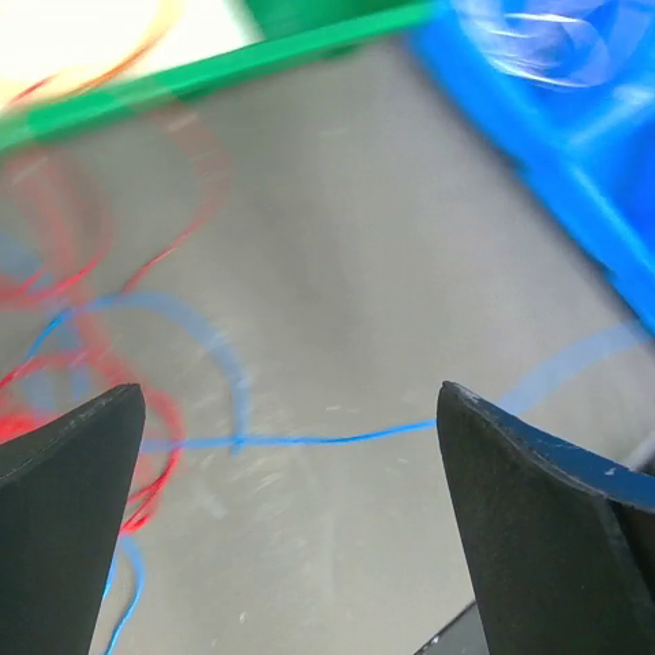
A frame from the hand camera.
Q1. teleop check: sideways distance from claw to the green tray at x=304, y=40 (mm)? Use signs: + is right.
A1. 10

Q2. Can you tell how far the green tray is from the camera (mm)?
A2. 306

